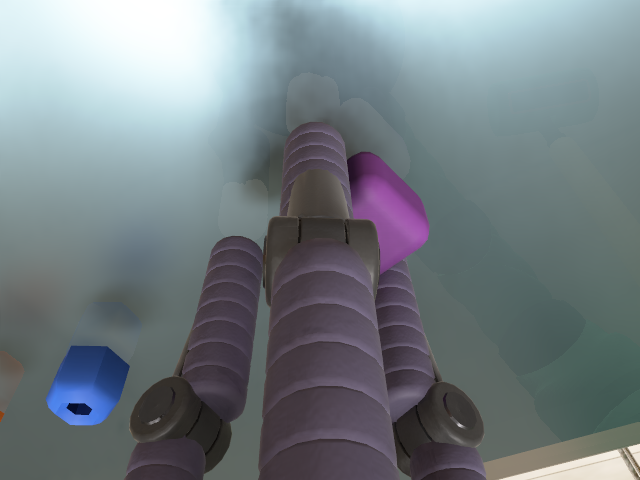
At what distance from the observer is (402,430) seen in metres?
0.11

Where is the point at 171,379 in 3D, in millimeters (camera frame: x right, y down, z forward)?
(-29, 27, 108)

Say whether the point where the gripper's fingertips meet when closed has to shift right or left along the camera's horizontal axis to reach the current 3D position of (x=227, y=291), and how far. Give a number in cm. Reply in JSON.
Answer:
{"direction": "left", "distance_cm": 1.9}

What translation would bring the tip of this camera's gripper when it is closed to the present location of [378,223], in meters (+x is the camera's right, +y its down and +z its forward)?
(0.015, -0.007, -0.012)

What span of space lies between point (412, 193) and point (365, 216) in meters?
0.02

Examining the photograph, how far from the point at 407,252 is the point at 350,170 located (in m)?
0.02

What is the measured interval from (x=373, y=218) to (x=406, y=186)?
15 millimetres

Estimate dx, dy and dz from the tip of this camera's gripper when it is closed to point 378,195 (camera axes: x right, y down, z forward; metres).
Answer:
(0.014, -0.012, -0.015)

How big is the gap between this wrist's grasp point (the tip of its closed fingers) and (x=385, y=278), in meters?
0.02

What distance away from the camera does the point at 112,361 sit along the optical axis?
17.3 centimetres

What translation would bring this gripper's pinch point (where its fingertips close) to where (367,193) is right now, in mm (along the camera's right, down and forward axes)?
(12, -13, -16)

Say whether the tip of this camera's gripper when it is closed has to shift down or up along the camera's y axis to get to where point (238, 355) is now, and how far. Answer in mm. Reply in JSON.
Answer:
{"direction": "down", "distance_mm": 21}

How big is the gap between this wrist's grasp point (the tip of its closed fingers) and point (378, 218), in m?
0.02

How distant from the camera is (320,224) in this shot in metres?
0.08

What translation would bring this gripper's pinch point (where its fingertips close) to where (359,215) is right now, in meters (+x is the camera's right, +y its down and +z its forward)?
(0.011, -0.008, -0.013)

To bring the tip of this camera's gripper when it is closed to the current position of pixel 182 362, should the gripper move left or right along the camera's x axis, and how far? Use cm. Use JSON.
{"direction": "left", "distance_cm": 2.6}

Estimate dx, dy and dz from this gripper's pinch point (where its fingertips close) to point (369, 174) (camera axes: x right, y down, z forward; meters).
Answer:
(0.013, -0.017, -0.014)

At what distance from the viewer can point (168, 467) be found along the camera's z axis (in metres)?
0.10

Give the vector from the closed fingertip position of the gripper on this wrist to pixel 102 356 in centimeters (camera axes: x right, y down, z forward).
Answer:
(-6.5, 3.3, 3.9)

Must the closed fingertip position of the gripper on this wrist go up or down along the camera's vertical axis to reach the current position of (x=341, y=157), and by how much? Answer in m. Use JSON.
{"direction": "up", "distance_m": 0.020}
